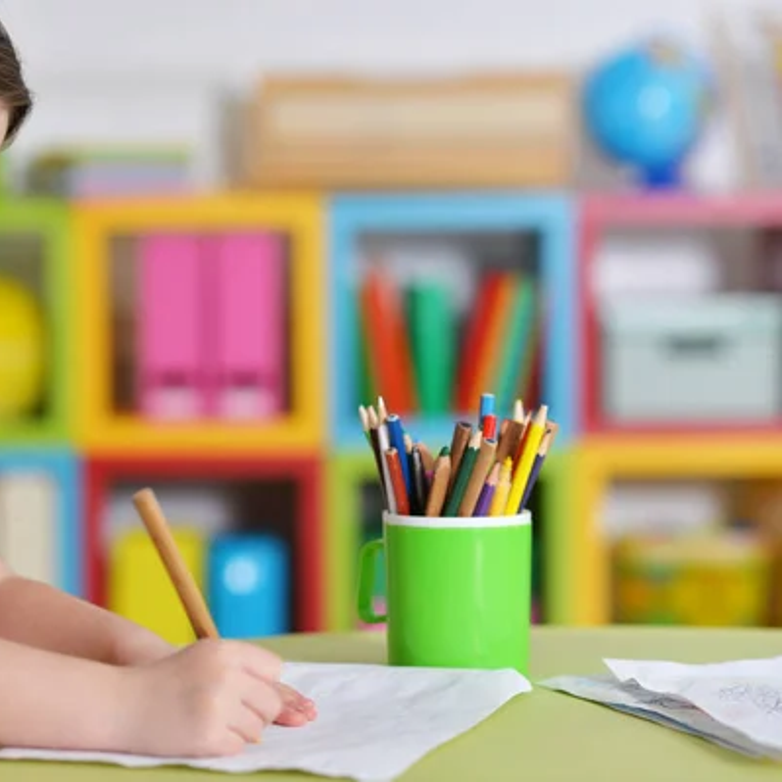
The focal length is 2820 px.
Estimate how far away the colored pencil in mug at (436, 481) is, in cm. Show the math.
Endpoints: (445, 453), (433, 517)
True size ≈ 5.6 cm
Apparent size = √((445 − 433)² + (517 − 453)²) = 65 px
Distance from the camera = focal length × true size / apparent size = 2820 × 5.6 / 65 = 243.0 cm
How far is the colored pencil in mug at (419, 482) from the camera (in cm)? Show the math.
Endpoints: (417, 443), (422, 515)
True size ≈ 6.4 cm
Apparent size = √((422 − 417)² + (515 − 443)²) = 72 px
Distance from the camera = focal length × true size / apparent size = 2820 × 6.4 / 72 = 250.7 cm
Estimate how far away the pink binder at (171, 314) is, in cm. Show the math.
Endpoints: (171, 233), (171, 420)
True size ≈ 32.3 cm
Apparent size = 420 − 233 = 187 px
Distance from the camera = focal length × true size / apparent size = 2820 × 32.3 / 187 = 487.1 cm
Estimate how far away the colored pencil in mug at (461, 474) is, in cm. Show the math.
Endpoints: (477, 431), (449, 517)
True size ≈ 7.7 cm
Apparent size = √((477 − 449)² + (517 − 431)²) = 90 px
Distance from the camera = focal length × true size / apparent size = 2820 × 7.7 / 90 = 241.3 cm
